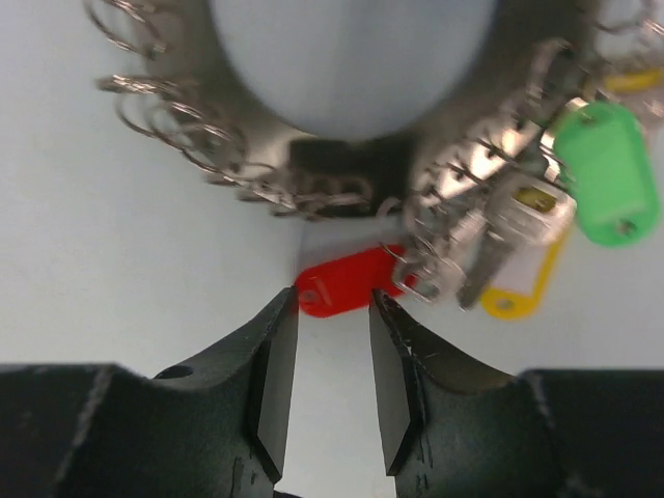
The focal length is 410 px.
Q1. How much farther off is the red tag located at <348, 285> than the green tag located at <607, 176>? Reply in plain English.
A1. Approximately 1.1 inches.

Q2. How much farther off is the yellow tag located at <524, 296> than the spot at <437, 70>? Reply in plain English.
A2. Approximately 1.0 inches.

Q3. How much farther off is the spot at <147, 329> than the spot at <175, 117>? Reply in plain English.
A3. Approximately 1.5 inches.

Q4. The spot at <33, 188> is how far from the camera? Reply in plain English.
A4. Depth: 6.3 inches.

